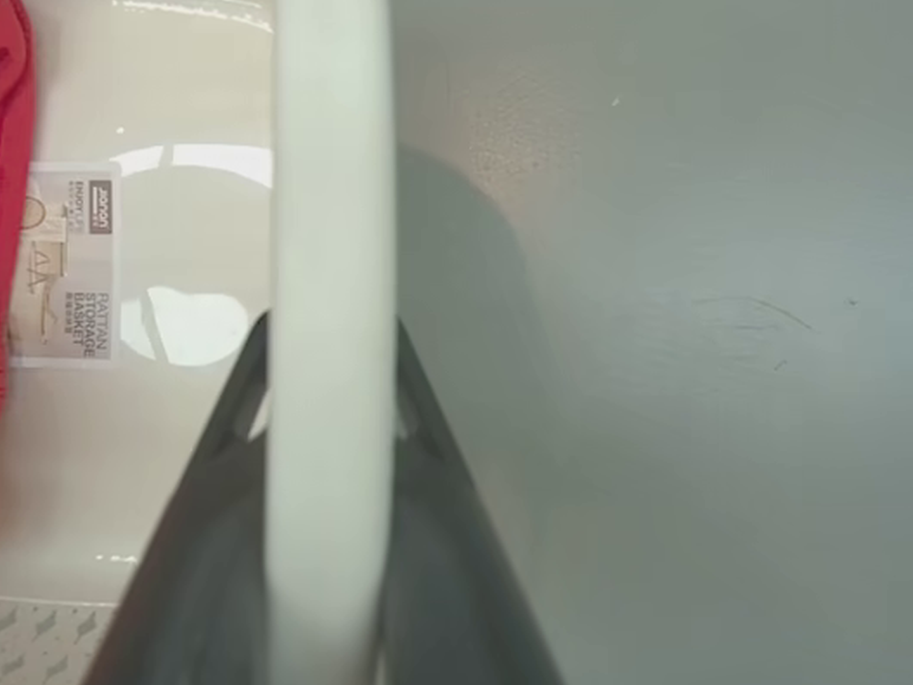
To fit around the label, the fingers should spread 2.6 centimeters.
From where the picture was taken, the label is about 24.4 centimeters away.
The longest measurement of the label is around 5.5 centimeters.
